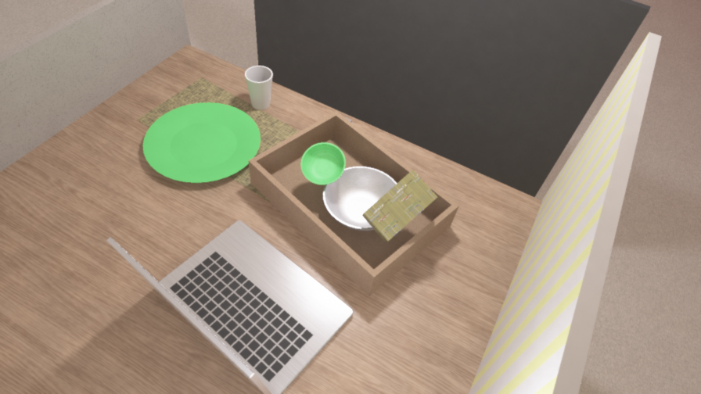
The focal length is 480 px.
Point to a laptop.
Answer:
[252, 306]

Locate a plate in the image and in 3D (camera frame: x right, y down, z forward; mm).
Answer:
(201, 142), at (-358, -131, 1158)

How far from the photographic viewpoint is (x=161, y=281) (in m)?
0.914

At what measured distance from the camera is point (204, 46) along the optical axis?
95.99 inches

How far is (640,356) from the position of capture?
158.7 centimetres

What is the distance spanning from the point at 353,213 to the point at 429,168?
247 mm

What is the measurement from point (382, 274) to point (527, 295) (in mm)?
274

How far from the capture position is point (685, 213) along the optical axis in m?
2.010

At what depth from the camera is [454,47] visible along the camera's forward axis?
1382mm

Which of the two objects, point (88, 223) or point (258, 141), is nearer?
point (88, 223)

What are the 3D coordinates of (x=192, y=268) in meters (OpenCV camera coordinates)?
(-0.308, 0.139, 0.936)

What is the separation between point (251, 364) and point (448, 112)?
3.376 feet

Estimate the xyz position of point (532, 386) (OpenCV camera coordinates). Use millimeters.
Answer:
(181, 188, 479)

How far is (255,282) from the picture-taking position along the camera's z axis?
3.049ft

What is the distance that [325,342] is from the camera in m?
0.866

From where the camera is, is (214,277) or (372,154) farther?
(372,154)

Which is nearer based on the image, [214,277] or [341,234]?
[214,277]

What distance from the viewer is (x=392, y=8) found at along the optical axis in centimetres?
139.6

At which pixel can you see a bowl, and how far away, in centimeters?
(356, 195), 109.4 centimeters

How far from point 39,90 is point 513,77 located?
3.876 ft
